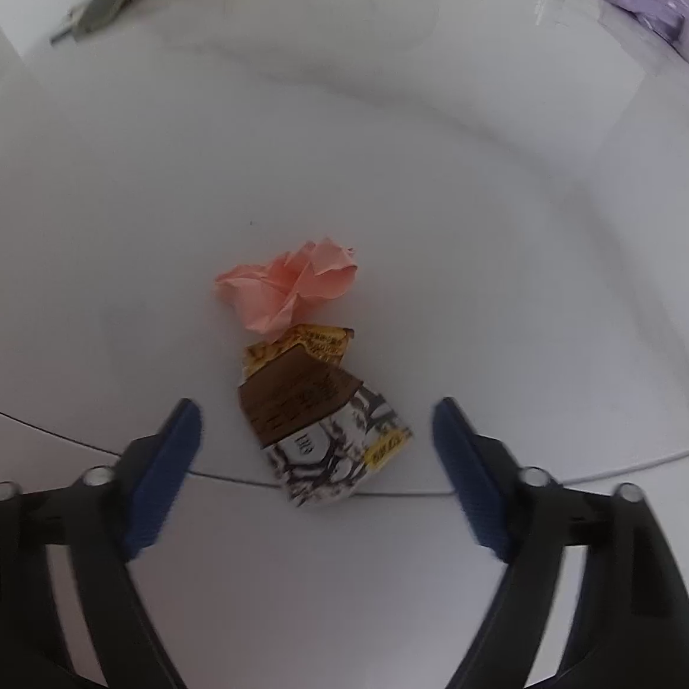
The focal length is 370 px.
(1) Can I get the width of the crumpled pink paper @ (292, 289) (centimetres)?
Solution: roughly 2.7 cm
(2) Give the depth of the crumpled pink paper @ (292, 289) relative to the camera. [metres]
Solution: About 0.135 m.
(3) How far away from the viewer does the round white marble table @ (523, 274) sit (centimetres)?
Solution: Approximately 14.7 cm.
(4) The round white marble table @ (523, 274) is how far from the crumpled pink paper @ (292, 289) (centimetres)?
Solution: Looks like 10.5 cm.
